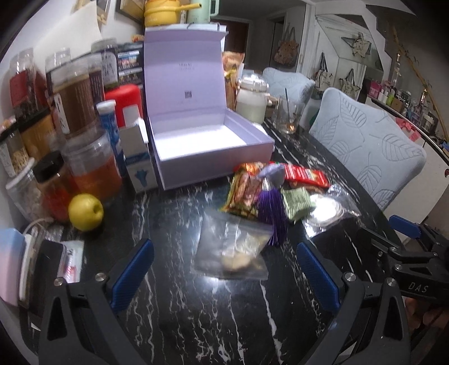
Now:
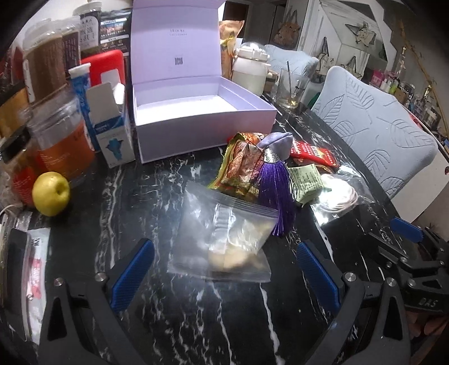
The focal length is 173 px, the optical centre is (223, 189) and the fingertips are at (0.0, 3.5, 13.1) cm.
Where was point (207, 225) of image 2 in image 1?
[220, 237]
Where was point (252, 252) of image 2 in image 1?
[253, 256]
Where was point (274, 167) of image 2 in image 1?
[269, 194]
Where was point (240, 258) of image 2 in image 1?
[244, 261]
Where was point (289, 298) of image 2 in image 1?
[284, 293]
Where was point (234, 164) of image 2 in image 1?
[239, 192]
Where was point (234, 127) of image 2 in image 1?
[238, 159]
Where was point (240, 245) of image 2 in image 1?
[243, 251]
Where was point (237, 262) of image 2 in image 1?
[242, 264]
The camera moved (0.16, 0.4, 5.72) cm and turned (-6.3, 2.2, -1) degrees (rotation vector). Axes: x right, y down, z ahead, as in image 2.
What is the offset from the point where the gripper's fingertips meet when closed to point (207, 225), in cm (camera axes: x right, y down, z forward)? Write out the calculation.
Same point in image 1: (220, 237)
Lens distortion: small
Corrected for the turn = (220, 237) rotated by (6.3, -2.2, 1) degrees = (213, 217)
Parallax in y = 217 - 225 = -8 px, too small to triangulate
Estimated depth ≈ 13.3 cm
Right of the camera = (x - centre x) * depth / focal length = (207 - 223) * 13.3 / 173 = -1.2 cm
Down from the camera = (y - centre y) * depth / focal length = (225 - 189) * 13.3 / 173 = 2.8 cm
Offset = (right, down, depth) - fingertips = (-1.2, 2.8, 13.3) - (0.0, 3.5, 13.1) = (-1.2, -0.7, 0.2) cm
Would the fingertips close on that exact spot? yes
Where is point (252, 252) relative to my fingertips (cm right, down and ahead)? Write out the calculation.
Same point in image 1: (253, 256)
Lens distortion: too large to triangulate
Estimated depth ≈ 13.2 cm
Right of the camera ≈ 2.4 cm
Down from the camera ≈ 5.1 cm
Offset = (right, down, depth) - fingertips = (2.4, 5.1, 13.2) - (0.0, 3.5, 13.1) = (2.4, 1.6, 0.1) cm
Would the fingertips close on that exact spot? maybe
